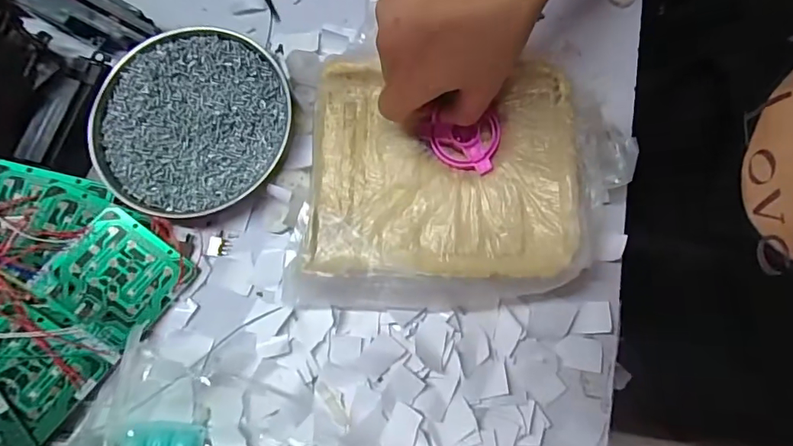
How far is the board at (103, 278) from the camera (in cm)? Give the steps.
Edge pixels: (146, 227), (70, 323)
True size: about 8.0 cm
Size in the image = sqrt((146 - 70)^2 + (323 - 227)^2) = 122 px
Focal length: about 470 px
Distance = focal length * true size / size in the image = 470 * 8.0 / 122 = 30.8 cm
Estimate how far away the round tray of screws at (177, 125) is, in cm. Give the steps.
Edge pixels: (88, 124), (291, 124)
True size: about 14.4 cm
Size in the image = 291 - 88 = 203 px
Distance = focal length * true size / size in the image = 470 * 14.4 / 203 = 33.3 cm
